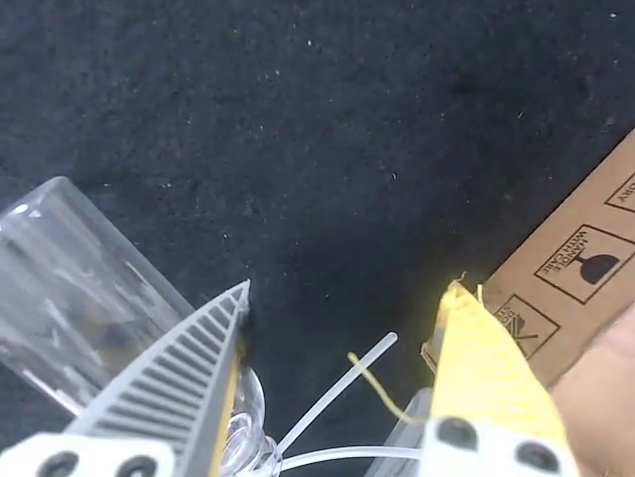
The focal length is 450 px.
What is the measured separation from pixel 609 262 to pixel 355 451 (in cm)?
11.0

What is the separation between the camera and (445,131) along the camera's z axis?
0.471 feet

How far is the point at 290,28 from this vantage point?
0.424 feet

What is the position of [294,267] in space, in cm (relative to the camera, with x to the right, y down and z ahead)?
(-0.4, 1.2, 14.9)

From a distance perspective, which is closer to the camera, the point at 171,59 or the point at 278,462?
the point at 171,59

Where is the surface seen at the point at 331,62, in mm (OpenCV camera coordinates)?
(7, -50, 133)

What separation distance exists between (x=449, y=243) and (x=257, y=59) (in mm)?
86

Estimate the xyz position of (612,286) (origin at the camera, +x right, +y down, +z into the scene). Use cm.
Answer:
(8.0, 1.4, 11.8)

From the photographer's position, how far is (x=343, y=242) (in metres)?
0.149

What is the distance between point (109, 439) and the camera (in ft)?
0.233

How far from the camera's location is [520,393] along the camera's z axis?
8.8cm

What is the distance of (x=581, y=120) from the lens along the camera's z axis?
149mm

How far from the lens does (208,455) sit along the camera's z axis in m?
0.081

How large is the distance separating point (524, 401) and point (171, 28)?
4.91 inches

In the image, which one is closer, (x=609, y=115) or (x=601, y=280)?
(x=601, y=280)

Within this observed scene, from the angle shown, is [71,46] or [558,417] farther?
[71,46]

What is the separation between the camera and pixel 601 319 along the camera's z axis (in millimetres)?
115

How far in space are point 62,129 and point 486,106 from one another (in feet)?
0.418

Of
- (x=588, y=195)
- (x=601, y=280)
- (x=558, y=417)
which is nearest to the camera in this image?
(x=558, y=417)

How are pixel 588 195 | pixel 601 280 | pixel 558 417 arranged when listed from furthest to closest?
pixel 588 195, pixel 601 280, pixel 558 417

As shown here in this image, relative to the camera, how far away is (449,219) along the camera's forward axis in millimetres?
152

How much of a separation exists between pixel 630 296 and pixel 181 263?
4.91 inches

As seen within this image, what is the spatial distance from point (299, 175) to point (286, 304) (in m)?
0.044
